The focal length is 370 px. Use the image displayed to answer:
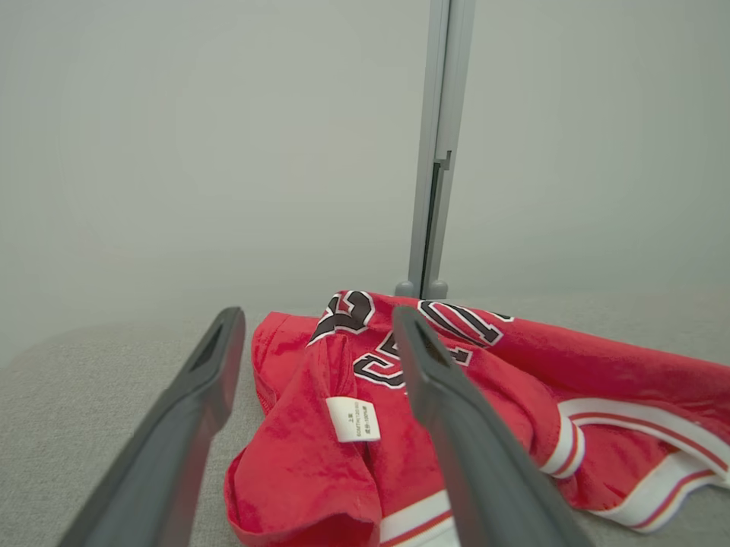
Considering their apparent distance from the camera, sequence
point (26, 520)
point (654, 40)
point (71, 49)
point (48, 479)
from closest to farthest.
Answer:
1. point (26, 520)
2. point (48, 479)
3. point (71, 49)
4. point (654, 40)

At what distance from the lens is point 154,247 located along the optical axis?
69.4 centimetres

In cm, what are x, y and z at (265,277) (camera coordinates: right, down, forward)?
(-20.6, 0.9, 75.9)

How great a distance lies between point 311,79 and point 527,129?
1.304 feet

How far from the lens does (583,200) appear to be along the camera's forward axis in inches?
31.07

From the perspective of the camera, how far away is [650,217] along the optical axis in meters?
0.827

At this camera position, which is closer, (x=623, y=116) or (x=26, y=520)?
(x=26, y=520)

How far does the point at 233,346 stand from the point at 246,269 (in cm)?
69.2

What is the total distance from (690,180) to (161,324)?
1.011 m

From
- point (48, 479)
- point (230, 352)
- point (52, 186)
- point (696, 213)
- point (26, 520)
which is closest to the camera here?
point (230, 352)

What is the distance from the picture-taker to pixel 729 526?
0.698 feet

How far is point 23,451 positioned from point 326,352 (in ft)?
0.798

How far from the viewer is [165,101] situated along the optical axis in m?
0.599

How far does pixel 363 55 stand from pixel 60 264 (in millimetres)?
691

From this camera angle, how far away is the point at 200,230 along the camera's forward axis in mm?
696

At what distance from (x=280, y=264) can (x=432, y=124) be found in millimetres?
389

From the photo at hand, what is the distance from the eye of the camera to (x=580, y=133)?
28.72 inches

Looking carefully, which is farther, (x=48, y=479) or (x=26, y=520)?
(x=48, y=479)

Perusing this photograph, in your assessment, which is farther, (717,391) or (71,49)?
(71,49)

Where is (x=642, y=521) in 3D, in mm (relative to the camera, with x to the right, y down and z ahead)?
(155, 139, 208)

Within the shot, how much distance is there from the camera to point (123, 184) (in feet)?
2.094

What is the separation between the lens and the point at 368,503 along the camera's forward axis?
0.592 feet

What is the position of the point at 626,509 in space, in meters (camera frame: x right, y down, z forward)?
(0.145, 0.132, 0.209)
